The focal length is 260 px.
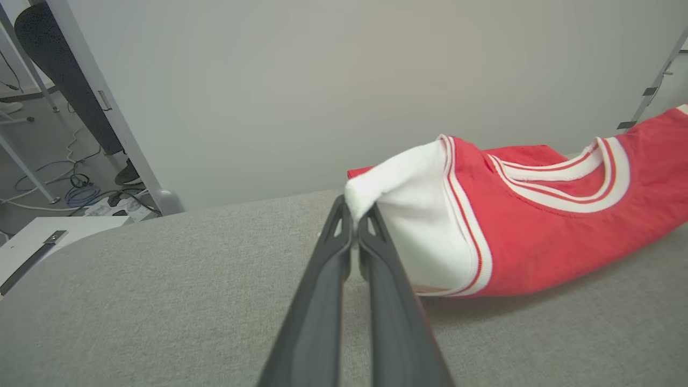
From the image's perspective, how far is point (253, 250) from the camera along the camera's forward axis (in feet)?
0.851

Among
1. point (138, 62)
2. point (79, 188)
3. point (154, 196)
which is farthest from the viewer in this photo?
point (79, 188)

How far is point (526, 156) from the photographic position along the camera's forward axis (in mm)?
269

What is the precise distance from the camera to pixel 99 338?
19.3 cm

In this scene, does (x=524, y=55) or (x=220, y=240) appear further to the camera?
(x=524, y=55)

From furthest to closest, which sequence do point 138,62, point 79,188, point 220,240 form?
1. point 79,188
2. point 138,62
3. point 220,240

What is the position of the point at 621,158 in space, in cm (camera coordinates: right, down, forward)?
(25.6, -2.3, 23.0)

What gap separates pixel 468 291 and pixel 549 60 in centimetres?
59.8

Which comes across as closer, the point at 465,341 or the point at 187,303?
the point at 465,341

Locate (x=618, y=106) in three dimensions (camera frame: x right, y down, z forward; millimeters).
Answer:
(695, -196, 628)

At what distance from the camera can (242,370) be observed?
17.3 centimetres

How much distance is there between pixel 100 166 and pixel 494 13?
146.6cm

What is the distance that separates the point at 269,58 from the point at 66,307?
40.1 centimetres

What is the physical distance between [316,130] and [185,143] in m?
0.249

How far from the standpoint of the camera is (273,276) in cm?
23.3

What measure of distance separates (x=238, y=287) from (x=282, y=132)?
1.133ft

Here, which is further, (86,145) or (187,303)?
(86,145)

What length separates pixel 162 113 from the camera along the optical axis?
0.451 meters

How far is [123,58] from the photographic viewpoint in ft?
1.283

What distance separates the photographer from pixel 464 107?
21.65 inches

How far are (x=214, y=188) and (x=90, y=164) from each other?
3.260 feet

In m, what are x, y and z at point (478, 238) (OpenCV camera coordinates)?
(0.079, 0.032, 0.152)

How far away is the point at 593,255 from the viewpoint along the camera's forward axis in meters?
0.189
